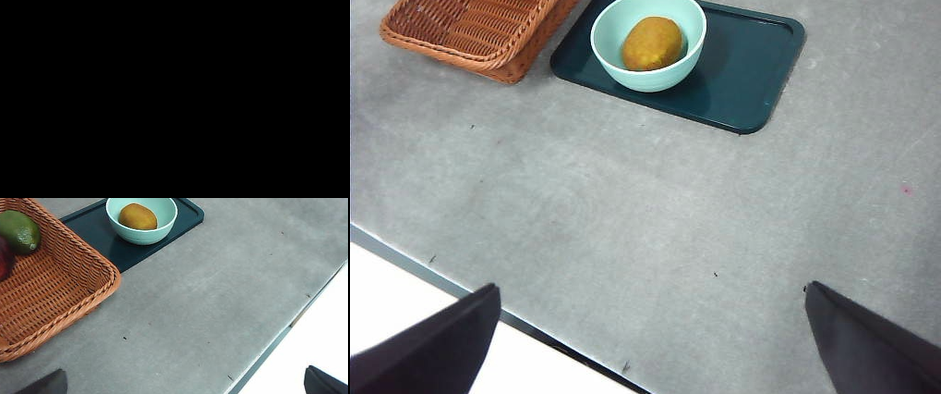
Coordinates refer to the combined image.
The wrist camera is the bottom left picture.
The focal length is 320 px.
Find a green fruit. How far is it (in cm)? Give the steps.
Location: (18, 231)
Edge pixels: (1, 213), (35, 249)
Size in pixels = sqrt((35 - 1)**2 + (249 - 213)**2) = 50 px
Actual size ~ 7.3 cm
Depth = focal length * actual size / size in pixels = 320 * 7.3 / 50 = 46.7 cm
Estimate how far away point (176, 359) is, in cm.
44.8
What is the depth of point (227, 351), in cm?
46.7
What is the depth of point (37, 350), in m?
0.427
